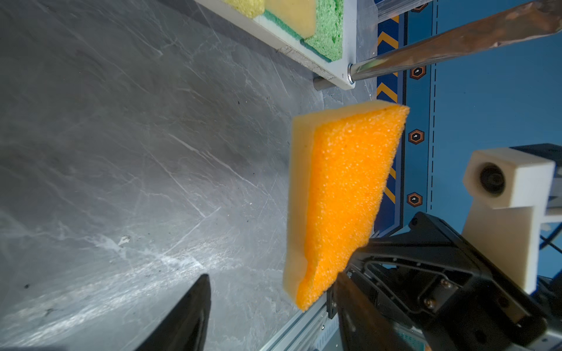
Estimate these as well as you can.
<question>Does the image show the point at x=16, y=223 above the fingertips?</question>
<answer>yes</answer>
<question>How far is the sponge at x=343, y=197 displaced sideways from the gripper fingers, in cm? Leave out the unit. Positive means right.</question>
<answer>3.8</answer>
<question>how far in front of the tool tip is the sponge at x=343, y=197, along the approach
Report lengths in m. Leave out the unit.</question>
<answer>0.026</answer>
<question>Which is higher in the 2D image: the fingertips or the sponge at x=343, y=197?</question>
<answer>the sponge at x=343, y=197</answer>
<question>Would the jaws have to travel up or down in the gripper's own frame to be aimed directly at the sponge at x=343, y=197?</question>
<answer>up</answer>
